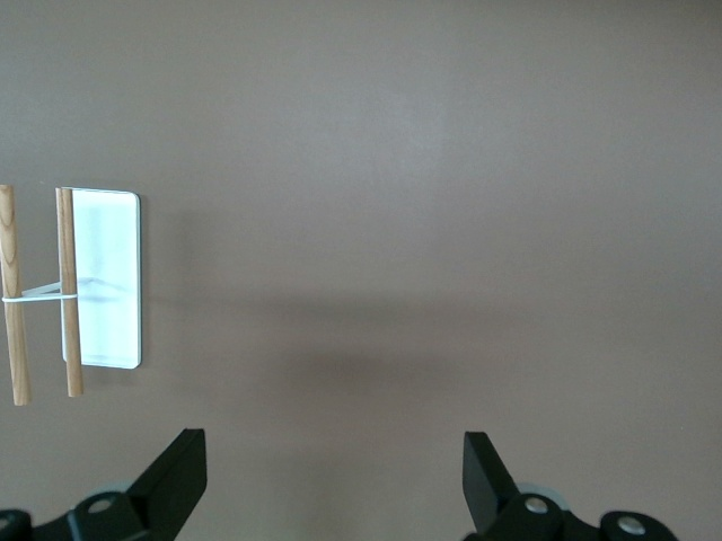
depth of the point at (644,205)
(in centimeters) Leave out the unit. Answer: 54.3
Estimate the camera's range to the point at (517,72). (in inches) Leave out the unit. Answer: 20.6
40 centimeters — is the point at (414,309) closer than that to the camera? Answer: no
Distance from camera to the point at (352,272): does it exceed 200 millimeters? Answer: yes
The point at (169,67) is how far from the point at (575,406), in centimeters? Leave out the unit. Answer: 68.8
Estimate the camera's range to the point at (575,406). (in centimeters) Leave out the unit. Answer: 59.0
